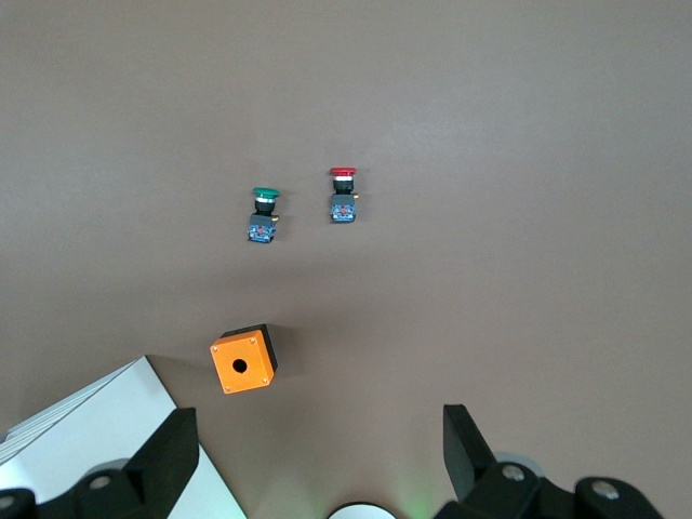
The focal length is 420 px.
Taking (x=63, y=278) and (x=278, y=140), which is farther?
(x=63, y=278)

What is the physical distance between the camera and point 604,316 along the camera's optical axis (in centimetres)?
64.0

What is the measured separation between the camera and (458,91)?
59.2 cm

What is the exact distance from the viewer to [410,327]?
2.160ft

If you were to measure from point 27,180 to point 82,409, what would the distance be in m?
0.38

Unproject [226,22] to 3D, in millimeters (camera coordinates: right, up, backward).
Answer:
(-173, 340, -590)

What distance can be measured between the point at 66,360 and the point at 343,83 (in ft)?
2.09

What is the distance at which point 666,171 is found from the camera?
0.60 m

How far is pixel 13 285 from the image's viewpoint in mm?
676

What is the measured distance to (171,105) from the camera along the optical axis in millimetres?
615

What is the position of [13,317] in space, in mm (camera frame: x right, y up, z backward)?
(-555, -93, -686)

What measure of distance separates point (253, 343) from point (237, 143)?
296mm

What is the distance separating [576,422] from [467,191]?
0.42 meters

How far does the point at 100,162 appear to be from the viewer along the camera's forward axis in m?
0.64

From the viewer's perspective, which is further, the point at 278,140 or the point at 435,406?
the point at 435,406

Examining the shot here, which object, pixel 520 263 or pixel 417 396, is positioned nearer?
pixel 520 263

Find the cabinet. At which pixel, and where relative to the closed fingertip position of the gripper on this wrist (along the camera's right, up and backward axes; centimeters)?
(87, 431), offset (-30.7, -14.8, -33.9)

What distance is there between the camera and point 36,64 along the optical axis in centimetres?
61.3
